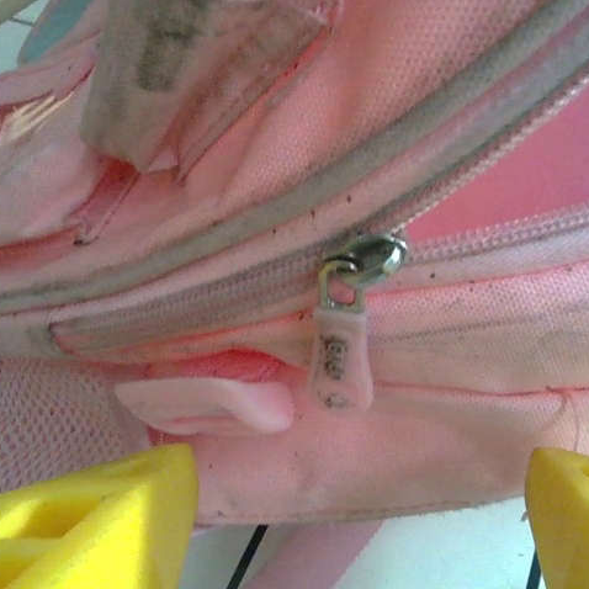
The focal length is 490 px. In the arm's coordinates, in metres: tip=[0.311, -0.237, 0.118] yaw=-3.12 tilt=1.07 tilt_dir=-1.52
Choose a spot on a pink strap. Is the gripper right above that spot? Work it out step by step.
Pink strap: at (316, 555)
Going straight down, the gripper lands at: (365, 496)
Gap right in the picture ≈ -0.023 m
Gap up in the picture ≈ -0.002 m
Picture right, in the arm's axes = (cos(yaw), sin(yaw)) = (cos(-3.12), sin(-3.12)) = (-1.000, -0.022)
Picture up, in the arm's axes = (-sin(yaw), cos(yaw)) = (0.022, -1.000)
Move = gap right · picture right + gap up · picture up = -0.023 · (-1.000, -0.022) + (-0.002) · (0.022, -1.000) = (0.023, 0.003) m
New position = tip + move = (0.311, -0.237) + (0.023, 0.003) = (0.334, -0.234) m
Length of the move = √(0.023² + 0.003²) = 0.023 m
Lined up (within 0.02 m)? 0.023 ≥ 0.02, so no
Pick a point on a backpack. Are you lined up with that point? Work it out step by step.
Backpack: at (362, 218)
Going straight down, the gripper lands at: (365, 496)
Gap right in the picture ≈ 0.002 m
Gap up in the picture ≈ 0.033 m
Picture right, in the arm's axes = (cos(yaw), sin(yaw)) = (cos(-3.12), sin(-3.12)) = (-1.000, -0.022)
Picture up, in the arm's axes = (-sin(yaw), cos(yaw)) = (0.022, -1.000)
Move = gap right · picture right + gap up · picture up = 0.002 · (-1.000, -0.022) + 0.033 · (0.022, -1.000) = (-0.001, -0.033) m
New position = tip + move = (0.311, -0.237) + (-0.001, -0.033) = (0.310, -0.270) m
Length of the move = √((-0.001)² + (-0.033)²) = 0.033 m
Lined up (within 0.02 m)? 0.033 ≥ 0.02, so no
